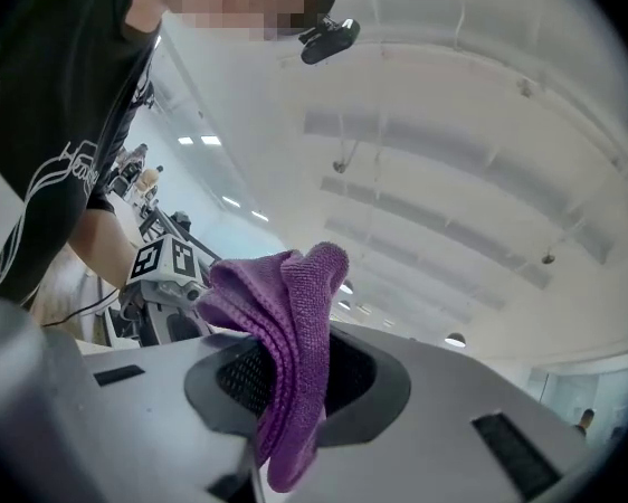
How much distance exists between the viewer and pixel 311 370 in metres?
0.084

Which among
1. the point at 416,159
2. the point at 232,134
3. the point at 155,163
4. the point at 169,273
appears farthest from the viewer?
the point at 155,163

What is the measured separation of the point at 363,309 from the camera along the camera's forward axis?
6.969m

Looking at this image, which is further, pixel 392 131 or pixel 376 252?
pixel 376 252

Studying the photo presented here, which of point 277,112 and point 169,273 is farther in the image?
point 277,112

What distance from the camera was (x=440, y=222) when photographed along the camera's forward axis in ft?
9.816

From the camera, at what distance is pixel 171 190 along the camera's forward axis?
4.915 m

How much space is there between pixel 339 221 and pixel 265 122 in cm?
337.3

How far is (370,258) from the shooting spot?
5.177m

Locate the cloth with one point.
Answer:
(284, 304)

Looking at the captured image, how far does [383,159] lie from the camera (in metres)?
2.576

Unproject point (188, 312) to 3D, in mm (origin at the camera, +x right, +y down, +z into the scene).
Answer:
(-186, 95, 209)

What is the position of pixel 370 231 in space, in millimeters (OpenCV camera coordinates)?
(1531, -517, 4463)

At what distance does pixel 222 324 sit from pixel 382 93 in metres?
2.676

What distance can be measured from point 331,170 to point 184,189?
19.219 ft

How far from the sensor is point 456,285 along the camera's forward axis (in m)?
3.884

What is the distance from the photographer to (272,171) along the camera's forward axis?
2.694 meters

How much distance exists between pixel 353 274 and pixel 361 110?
18.102 ft
